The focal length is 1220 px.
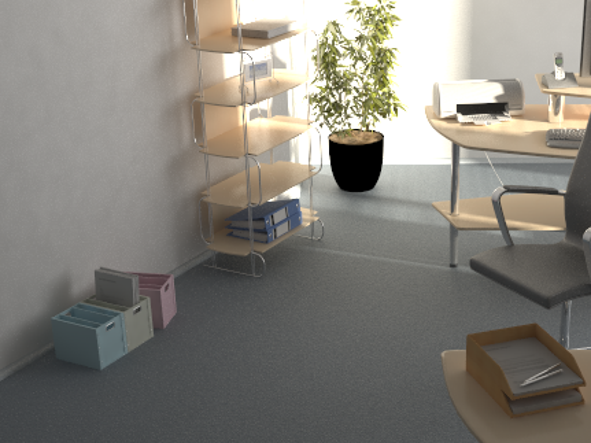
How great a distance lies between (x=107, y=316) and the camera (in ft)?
17.3

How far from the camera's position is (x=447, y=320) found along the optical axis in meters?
5.55

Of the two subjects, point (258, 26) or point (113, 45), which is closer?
point (113, 45)

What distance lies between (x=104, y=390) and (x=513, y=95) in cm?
246

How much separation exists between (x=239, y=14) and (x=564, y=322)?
6.77 ft

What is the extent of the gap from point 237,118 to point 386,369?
1805 mm

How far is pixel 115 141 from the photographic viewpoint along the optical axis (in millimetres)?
5634

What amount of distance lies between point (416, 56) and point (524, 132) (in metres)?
1.90

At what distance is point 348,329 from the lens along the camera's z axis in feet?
18.0

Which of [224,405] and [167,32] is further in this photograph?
[167,32]

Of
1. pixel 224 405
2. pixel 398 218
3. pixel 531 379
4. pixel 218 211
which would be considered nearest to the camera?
pixel 531 379

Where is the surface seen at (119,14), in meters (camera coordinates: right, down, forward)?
(-0.77, -0.90, 5.54)

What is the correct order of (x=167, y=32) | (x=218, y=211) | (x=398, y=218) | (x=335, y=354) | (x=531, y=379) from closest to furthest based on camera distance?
(x=531, y=379) → (x=335, y=354) → (x=167, y=32) → (x=218, y=211) → (x=398, y=218)

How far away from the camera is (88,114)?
17.9ft

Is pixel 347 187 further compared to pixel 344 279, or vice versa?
pixel 347 187

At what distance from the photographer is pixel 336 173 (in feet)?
23.7

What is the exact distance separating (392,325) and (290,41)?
217 cm

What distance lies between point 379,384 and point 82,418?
120cm

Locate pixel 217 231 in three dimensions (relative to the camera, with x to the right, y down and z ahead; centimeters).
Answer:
(-40, 5, 633)

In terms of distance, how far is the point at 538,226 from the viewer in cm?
585

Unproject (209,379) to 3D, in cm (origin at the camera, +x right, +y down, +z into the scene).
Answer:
(-36, 66, 510)

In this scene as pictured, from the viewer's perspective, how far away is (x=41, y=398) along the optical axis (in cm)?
500

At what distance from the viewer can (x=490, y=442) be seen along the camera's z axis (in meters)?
3.14
